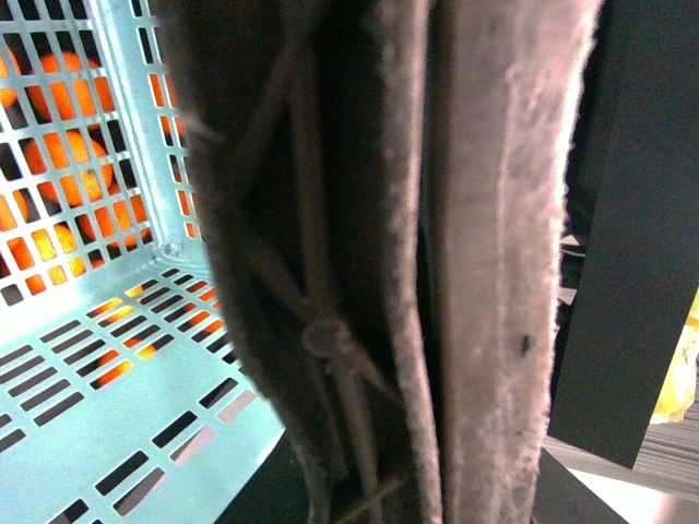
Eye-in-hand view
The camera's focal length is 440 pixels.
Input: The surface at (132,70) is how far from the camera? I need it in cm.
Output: 27.5cm
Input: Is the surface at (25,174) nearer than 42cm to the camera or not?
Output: yes
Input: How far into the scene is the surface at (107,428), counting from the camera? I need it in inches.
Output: 8.6in
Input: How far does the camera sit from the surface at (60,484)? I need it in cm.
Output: 21.1cm
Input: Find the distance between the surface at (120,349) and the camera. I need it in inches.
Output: 10.4in
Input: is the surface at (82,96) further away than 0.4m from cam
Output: no
